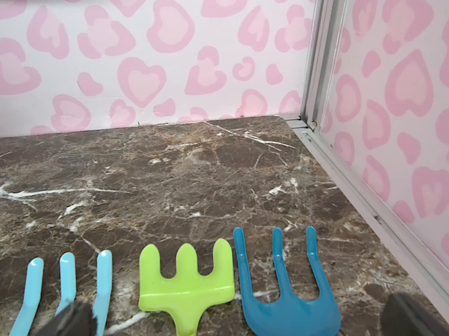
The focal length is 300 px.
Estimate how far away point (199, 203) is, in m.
0.320
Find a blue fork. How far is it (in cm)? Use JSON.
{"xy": [297, 323], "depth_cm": 20.7}
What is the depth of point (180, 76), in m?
0.480
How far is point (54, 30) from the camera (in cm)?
41.2
